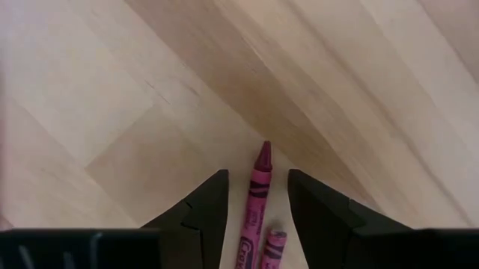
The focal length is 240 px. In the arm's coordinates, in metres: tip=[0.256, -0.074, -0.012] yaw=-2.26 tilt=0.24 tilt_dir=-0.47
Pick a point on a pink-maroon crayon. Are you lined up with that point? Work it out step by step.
Pink-maroon crayon: pixel (260, 181)
Where the gripper would land: (261, 177)
Gap right in the image: about -0.001 m
Gap up in the image: about -0.001 m
Image right, in the arm's axes = (cos(yaw), sin(yaw)) = (cos(-2.26), sin(-2.26)) = (-0.636, -0.772)
Image up, in the arm's axes = (-sin(yaw), cos(yaw)) = (0.772, -0.636)
Move = gap right * image right + gap up * image up = -0.001 * (-0.636, -0.772) + (-0.001) * (0.772, -0.636) = (0.000, 0.001) m
Goal = tip + move = (0.256, -0.074) + (0.000, 0.001) = (0.256, -0.073) m
Distance to move = sqrt(0.000^2 + 0.001^2) = 0.001 m
Lined up (within 0.02 m)? 0.001 < 0.02, so yes
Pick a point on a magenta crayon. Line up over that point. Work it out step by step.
Magenta crayon: pixel (275, 243)
Where the gripper would land: (261, 177)
Gap right in the image: about 0.006 m
Gap up in the image: about -0.031 m
Image right, in the arm's axes = (cos(yaw), sin(yaw)) = (cos(-2.26), sin(-2.26)) = (-0.636, -0.772)
Image up, in the arm's axes = (-sin(yaw), cos(yaw)) = (0.772, -0.636)
Move = gap right * image right + gap up * image up = 0.006 * (-0.636, -0.772) + (-0.031) * (0.772, -0.636) = (-0.028, 0.015) m
Goal = tip + move = (0.256, -0.074) + (-0.028, 0.015) = (0.228, -0.059) m
Distance to move = sqrt((-0.028)^2 + 0.015^2) = 0.032 m
Already lined up (within 0.02 m)? 0.032 >= 0.02, so no
